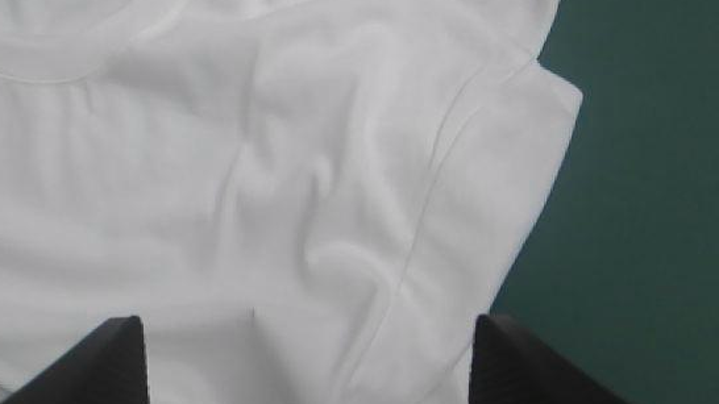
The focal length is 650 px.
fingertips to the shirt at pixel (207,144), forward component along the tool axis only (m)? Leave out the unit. 0.195
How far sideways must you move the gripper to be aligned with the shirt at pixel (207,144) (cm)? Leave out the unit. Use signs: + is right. -4.4
